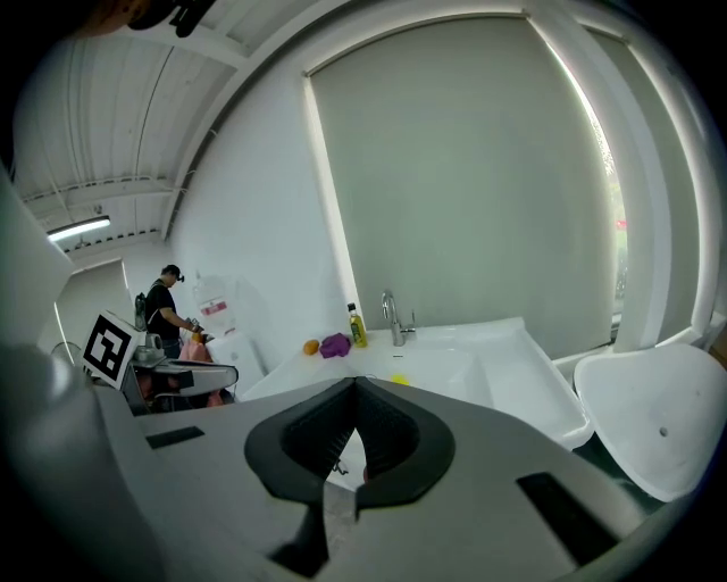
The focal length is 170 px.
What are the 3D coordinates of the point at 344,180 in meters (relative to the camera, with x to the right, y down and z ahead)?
(-0.089, -0.579, 0.812)

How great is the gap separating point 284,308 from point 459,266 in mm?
989

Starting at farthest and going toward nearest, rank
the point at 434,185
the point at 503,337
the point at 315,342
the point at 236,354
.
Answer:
the point at 236,354 > the point at 315,342 > the point at 434,185 > the point at 503,337

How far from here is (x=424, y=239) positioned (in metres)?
0.745

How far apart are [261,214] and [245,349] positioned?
1002mm

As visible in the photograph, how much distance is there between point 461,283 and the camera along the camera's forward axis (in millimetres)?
725

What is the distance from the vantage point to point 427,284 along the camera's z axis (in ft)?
2.596

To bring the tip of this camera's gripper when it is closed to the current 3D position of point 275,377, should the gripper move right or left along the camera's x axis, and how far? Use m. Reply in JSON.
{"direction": "left", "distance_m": 0.361}

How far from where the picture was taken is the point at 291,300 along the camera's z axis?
959mm

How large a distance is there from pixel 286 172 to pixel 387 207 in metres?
0.562

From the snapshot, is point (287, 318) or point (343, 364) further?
point (287, 318)

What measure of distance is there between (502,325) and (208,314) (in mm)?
1698

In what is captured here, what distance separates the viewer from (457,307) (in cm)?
75.9

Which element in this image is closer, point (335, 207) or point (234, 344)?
point (335, 207)

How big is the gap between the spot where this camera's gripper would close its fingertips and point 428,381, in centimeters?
63.5

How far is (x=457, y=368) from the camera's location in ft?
1.866

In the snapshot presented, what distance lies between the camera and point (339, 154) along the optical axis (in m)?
0.781

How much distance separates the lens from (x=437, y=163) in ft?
2.053

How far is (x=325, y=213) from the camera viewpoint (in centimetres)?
76.6

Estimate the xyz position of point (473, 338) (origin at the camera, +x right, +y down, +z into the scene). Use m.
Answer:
(0.435, 0.187, 0.591)

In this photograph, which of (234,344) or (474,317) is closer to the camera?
(474,317)

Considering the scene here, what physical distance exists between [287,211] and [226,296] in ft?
2.769

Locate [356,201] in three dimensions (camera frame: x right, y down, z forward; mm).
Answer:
(-29, -453, 822)

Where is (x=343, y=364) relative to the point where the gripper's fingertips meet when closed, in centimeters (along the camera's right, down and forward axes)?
(-7.3, 27.3, 61.3)

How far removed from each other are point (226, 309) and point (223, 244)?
0.538 m

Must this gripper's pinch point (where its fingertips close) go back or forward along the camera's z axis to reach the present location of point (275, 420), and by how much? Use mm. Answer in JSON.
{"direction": "back", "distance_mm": 51}

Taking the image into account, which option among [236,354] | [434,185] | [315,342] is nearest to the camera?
[434,185]
